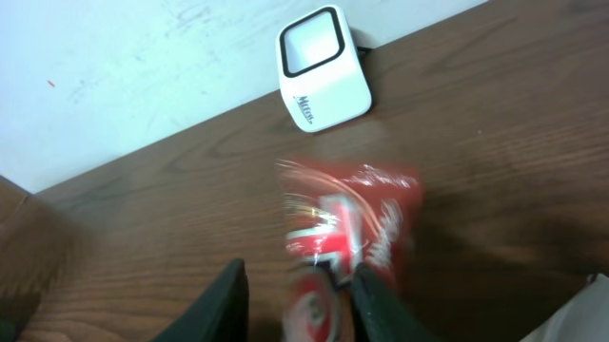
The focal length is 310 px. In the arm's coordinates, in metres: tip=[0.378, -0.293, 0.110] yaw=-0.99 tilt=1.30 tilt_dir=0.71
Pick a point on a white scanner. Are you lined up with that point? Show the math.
White scanner: at (326, 96)
Going straight down, the gripper lands: below the picture
Gap right in the picture ≈ -0.012 m
Gap up in the picture ≈ 0.232 m
Picture right, in the arm's axes = (cos(yaw), sin(yaw)) = (cos(-0.99), sin(-0.99)) = (0.549, -0.836)
Picture up, in the arm's axes = (-sin(yaw), cos(yaw)) = (0.836, 0.549)
Move = gap right × picture right + gap up × picture up = -0.012 × (0.549, -0.836) + 0.232 × (0.836, 0.549) = (0.187, 0.137) m
Goal = tip + move = (0.378, -0.293) + (0.187, 0.137) = (0.565, -0.156) m
Length of the move = √(0.187² + 0.137²) = 0.232 m
Lined up (within 0.02 m)? 0.232 ≥ 0.02, so no
